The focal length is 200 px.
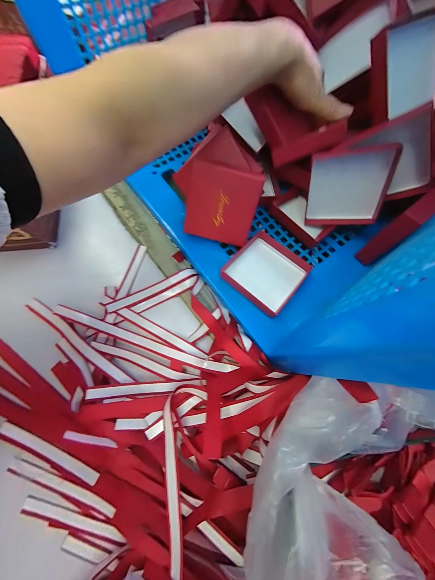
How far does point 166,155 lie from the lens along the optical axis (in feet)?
1.153

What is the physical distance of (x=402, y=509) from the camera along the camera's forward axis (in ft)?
0.599

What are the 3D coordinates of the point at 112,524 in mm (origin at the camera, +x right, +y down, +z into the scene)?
(-110, 247, 209)

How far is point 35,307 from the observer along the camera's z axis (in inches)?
11.03

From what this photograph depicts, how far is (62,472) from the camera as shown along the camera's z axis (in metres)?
0.226

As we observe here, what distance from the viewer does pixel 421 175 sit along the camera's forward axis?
250 millimetres

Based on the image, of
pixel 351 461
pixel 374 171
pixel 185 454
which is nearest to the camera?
pixel 351 461

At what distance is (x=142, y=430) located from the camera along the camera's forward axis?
0.224 m

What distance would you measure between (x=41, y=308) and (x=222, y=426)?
0.931ft

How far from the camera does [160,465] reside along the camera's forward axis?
0.225 meters

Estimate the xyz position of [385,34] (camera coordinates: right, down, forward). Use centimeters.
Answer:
(17.6, -26.6, 21.8)

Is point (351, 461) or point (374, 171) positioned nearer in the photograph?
point (351, 461)

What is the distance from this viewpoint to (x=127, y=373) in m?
0.257

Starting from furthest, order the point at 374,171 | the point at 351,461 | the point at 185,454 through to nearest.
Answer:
the point at 374,171 → the point at 185,454 → the point at 351,461

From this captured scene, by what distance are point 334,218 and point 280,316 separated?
175 millimetres

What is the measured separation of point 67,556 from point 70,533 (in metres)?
0.018

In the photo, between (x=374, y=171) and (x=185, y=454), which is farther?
(x=374, y=171)

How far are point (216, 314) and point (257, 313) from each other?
55 mm

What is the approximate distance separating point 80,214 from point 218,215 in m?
0.243

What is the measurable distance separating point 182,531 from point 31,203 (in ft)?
1.037

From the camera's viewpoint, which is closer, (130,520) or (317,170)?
(130,520)

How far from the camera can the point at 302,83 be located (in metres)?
0.233

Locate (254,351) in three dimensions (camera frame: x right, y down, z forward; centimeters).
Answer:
(4.8, 8.0, 26.0)
